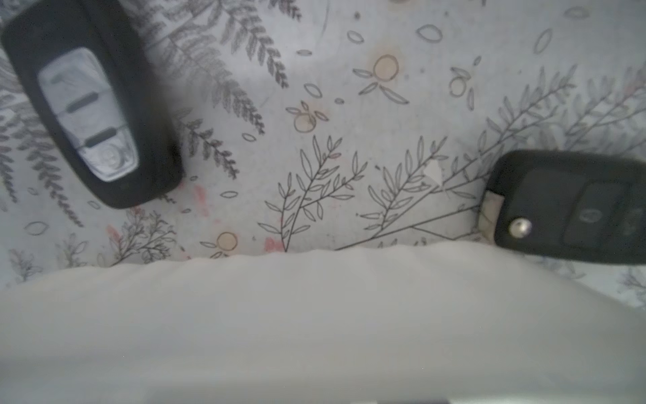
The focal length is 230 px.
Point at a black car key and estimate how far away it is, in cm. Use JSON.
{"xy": [564, 206], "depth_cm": 7.2}
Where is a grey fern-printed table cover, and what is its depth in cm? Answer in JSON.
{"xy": [351, 112], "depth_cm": 8.4}
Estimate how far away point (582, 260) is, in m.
0.078
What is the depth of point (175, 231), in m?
0.096
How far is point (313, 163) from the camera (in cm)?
8.8
